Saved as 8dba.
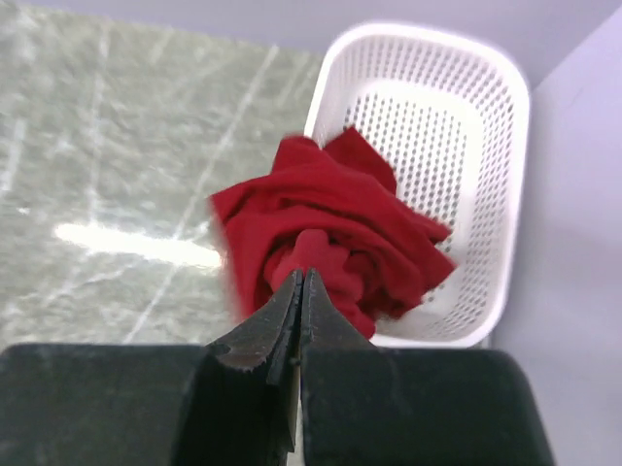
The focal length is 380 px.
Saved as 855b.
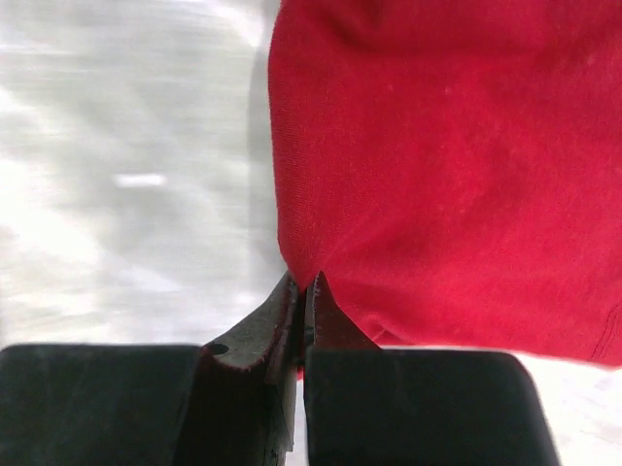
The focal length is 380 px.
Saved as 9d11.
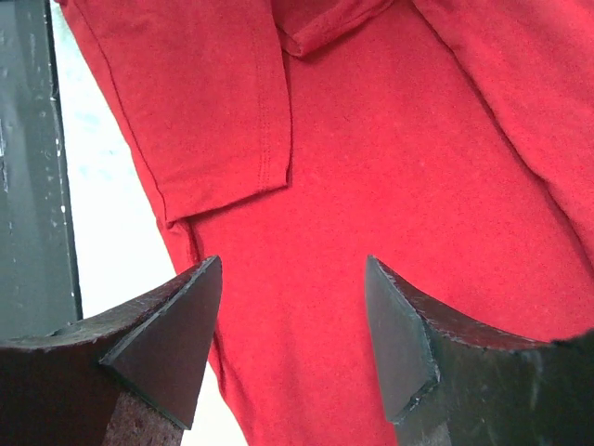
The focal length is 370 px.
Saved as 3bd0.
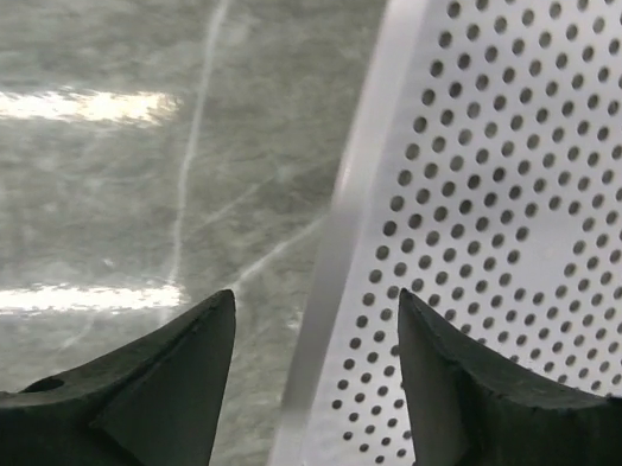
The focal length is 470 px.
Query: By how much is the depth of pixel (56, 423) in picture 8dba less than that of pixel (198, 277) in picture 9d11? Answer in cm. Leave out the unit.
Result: 8.9
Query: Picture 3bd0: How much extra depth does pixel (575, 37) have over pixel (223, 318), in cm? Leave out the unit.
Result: 6.4
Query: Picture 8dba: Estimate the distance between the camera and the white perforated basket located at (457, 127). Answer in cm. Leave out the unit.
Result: 50.3
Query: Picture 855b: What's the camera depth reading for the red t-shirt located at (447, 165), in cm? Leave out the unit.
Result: 17.2
